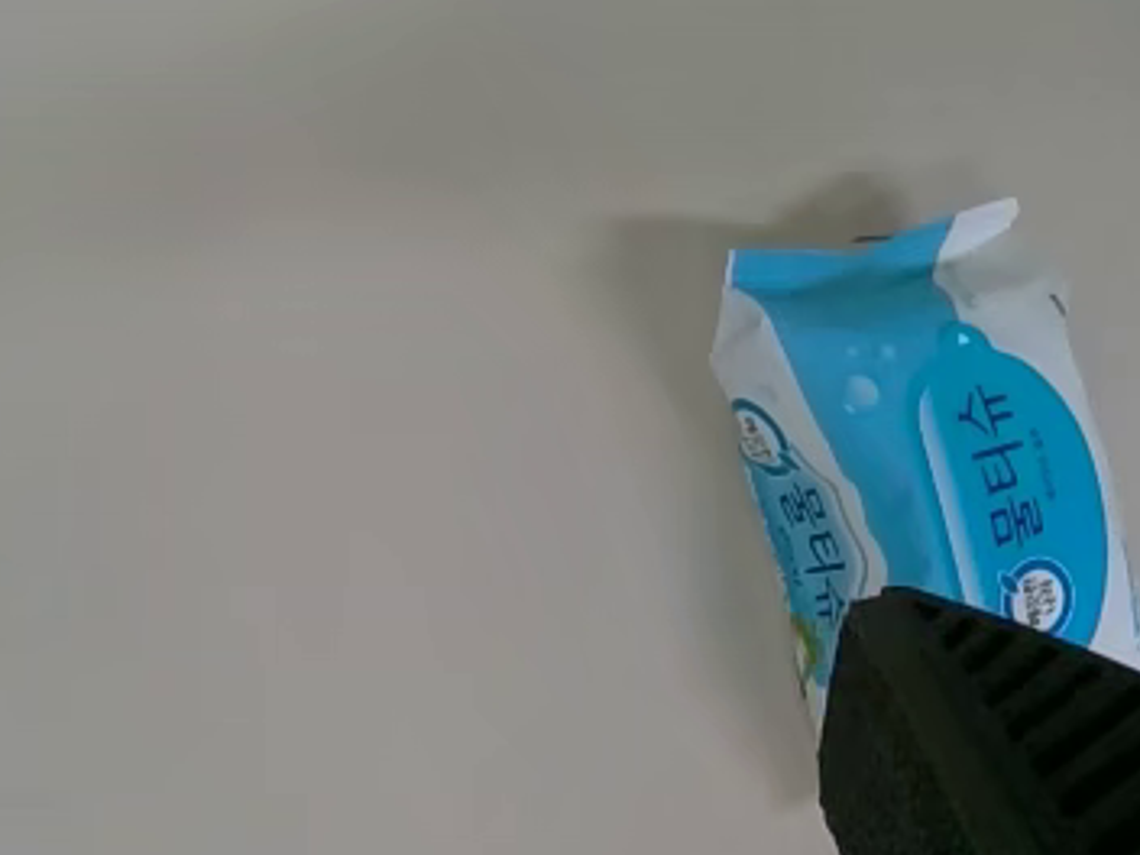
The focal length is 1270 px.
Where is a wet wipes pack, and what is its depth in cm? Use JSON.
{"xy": [901, 387], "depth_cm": 28.0}
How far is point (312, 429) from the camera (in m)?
0.304
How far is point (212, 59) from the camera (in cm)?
30.6
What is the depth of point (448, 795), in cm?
30.3
